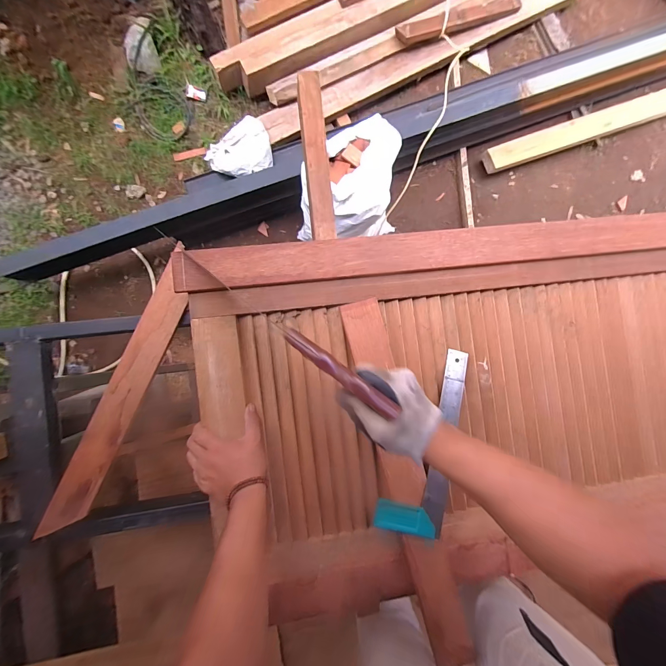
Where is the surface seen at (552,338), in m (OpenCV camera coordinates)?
(0.409, 0.010, 0.573)

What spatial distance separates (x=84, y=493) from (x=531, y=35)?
275.3cm

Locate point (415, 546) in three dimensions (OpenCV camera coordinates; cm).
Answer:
(13.4, 34.8, 50.3)

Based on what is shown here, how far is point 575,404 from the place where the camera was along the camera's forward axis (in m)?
0.57

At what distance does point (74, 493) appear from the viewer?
1.724 ft

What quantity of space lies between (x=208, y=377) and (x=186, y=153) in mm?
1659

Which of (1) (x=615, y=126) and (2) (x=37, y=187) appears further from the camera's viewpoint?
(1) (x=615, y=126)

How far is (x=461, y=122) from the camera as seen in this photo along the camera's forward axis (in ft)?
5.18

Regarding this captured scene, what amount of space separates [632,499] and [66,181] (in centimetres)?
244.8

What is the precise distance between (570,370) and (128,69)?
2.25 meters

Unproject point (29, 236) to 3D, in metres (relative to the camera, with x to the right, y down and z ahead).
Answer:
(-1.547, -0.489, 1.569)

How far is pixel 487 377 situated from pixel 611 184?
2199 mm

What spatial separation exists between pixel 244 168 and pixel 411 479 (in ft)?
5.22

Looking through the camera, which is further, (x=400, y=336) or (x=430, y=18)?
(x=430, y=18)

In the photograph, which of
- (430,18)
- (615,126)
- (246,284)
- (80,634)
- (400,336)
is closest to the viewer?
(246,284)

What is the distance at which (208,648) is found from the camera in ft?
0.93

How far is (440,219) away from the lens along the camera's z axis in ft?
6.05

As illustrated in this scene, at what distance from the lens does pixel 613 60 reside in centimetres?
158.7

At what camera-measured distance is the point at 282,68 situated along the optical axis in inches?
59.99

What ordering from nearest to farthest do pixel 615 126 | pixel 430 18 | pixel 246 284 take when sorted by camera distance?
pixel 246 284
pixel 430 18
pixel 615 126

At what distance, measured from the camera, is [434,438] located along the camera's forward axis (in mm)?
331

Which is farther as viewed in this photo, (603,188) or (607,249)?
(603,188)

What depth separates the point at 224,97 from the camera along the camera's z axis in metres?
1.64
